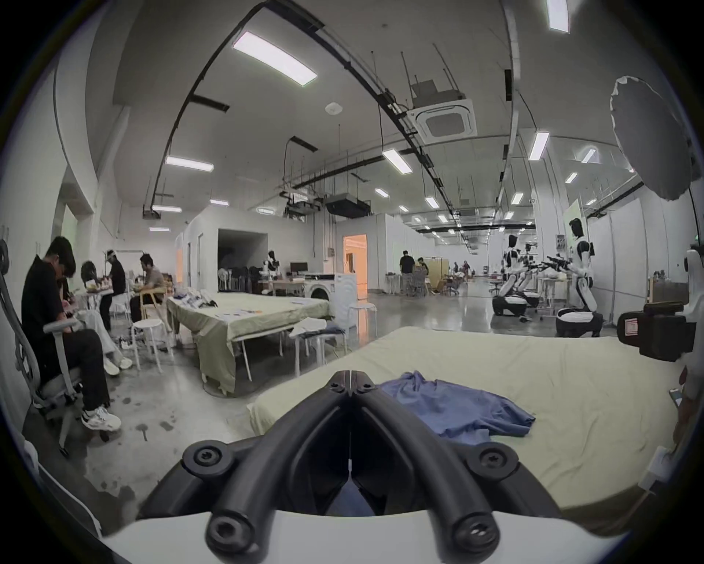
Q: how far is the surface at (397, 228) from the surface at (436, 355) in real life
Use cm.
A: 822.0
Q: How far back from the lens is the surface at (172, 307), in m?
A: 1.853
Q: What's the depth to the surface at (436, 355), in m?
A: 0.865
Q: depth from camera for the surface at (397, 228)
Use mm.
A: 8498
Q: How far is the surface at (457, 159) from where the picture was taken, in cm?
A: 648.9
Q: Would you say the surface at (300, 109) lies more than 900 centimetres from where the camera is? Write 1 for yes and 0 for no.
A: 0
